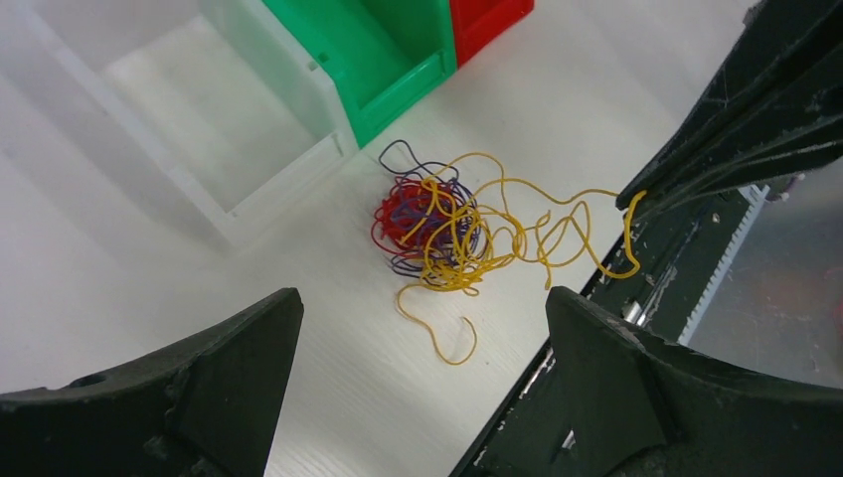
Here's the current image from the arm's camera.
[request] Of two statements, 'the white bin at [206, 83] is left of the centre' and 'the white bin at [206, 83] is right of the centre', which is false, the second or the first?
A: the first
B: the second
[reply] B
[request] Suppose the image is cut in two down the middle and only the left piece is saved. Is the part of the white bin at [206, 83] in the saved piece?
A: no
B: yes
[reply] B
